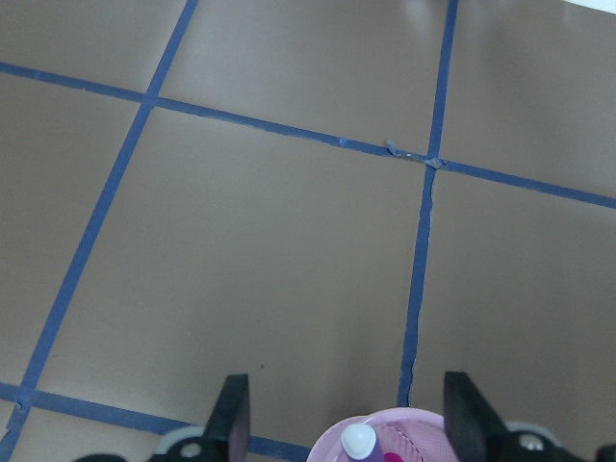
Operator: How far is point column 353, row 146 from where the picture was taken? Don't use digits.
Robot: thirty-six centimetres
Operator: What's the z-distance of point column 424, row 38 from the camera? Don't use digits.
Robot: forty-one centimetres
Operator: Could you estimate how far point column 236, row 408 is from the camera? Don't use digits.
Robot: twelve centimetres
